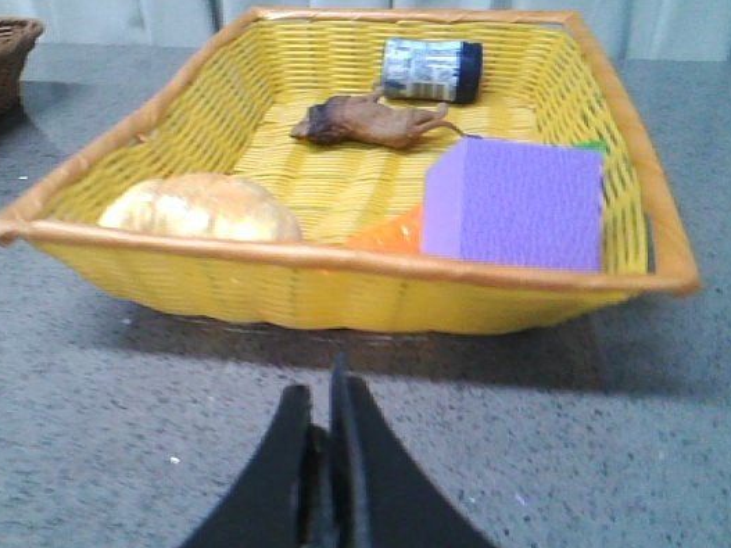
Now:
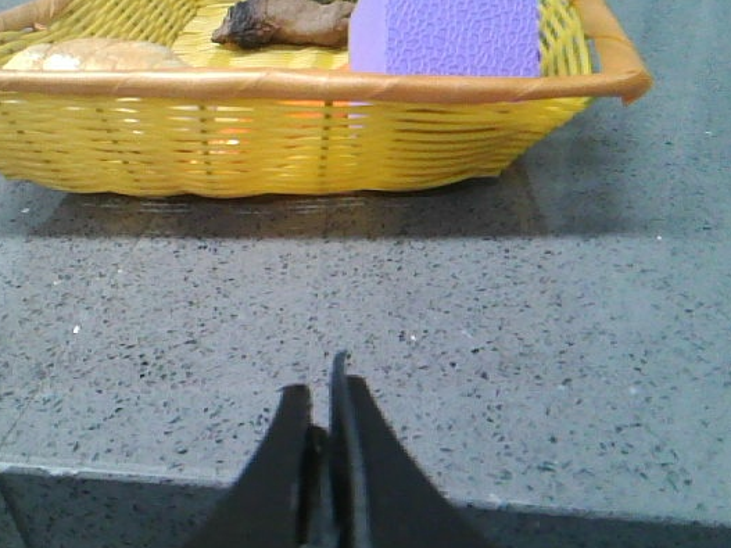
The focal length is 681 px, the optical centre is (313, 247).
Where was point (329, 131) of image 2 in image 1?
[403, 294]
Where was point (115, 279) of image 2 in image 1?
[207, 407]
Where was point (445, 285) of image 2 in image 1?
[502, 441]
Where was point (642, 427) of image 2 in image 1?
out of view
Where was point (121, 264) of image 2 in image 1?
[211, 390]
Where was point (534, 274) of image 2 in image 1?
[584, 436]
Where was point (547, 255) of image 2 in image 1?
[596, 416]
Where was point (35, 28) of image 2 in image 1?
[139, 139]
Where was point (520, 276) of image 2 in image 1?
[571, 438]
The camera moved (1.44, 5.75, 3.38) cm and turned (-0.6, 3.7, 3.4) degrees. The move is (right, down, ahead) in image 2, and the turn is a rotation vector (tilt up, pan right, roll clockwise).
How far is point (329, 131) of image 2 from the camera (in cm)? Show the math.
Match in image 1: (403, 294)
Lens distortion: small
Without the rotation = (403, 294) rotated by (0.6, -3.7, -3.4) degrees = (361, 282)
Disparity in y = 282 - 131 = 151 px
Pixels from centre = 282 - 247 = 35 px
Depth = (focal length * move down - pixels from centre * move ahead) / disparity = (681 * 5.75 - 35 * 3.38) / 151 = (3915.75 - 118.3) / 151 = 3797.45 / 151 = 25.1 cm
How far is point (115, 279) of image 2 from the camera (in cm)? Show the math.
Match in image 1: (207, 407)
Lens distortion: small
Without the rotation = (207, 407) rotated by (0.6, -3.7, -3.4) degrees = (171, 409)
Disparity in y = 409 - 279 = 130 px
Pixels from centre = 409 - 247 = 162 px
Depth = (focal length * move down - pixels from centre * move ahead) / disparity = (681 * 5.75 - 162 * 3.38) / 130 = (3915.75 - 547.56) / 130 = 3368.19 / 130 = 25.9 cm
